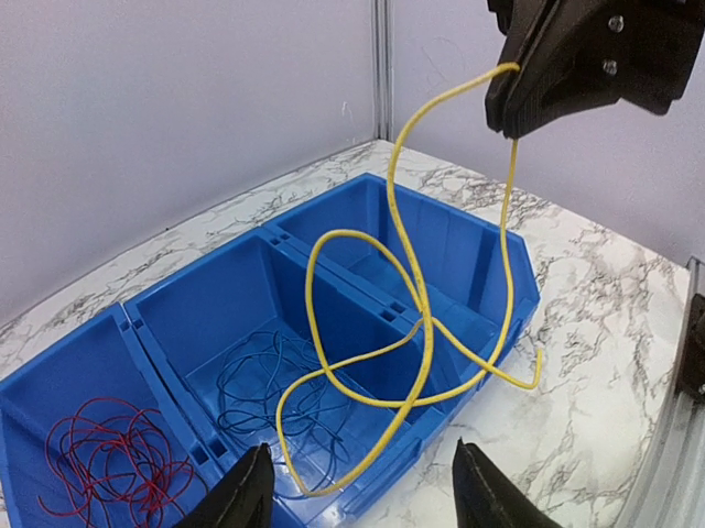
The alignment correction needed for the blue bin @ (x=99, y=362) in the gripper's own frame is 228 millimeters to the left and 95 millimeters down.
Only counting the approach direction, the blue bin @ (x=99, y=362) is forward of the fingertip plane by 144 millimeters.
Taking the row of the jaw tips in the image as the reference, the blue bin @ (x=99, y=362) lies above it.
